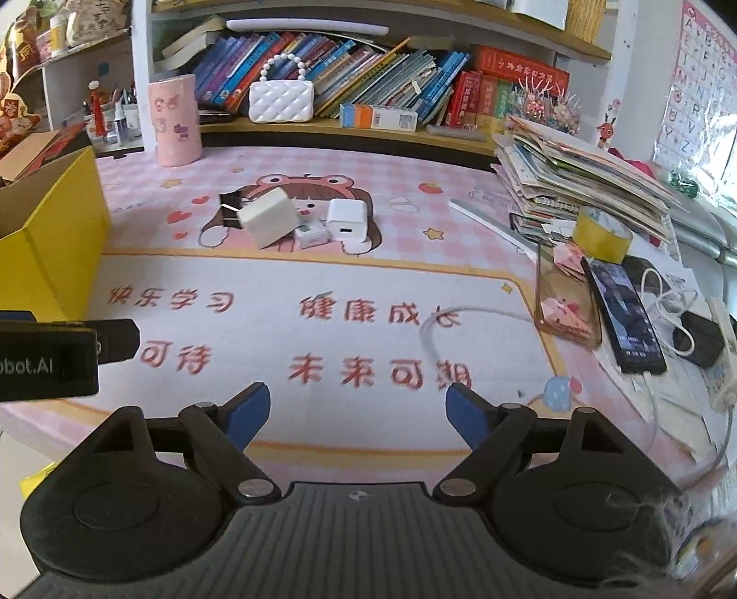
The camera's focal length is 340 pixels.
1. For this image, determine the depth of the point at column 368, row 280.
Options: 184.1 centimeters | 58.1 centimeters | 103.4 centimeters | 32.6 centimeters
32.6 centimeters
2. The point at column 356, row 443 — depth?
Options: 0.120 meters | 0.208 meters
0.208 meters
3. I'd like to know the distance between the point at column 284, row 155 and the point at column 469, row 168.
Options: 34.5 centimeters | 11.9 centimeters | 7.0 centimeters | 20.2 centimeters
34.5 centimeters
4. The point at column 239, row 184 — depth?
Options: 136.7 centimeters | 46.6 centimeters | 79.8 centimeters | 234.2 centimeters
46.6 centimeters
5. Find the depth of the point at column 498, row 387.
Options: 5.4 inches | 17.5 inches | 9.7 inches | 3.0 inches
9.7 inches
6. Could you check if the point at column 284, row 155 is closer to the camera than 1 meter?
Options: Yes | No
Yes
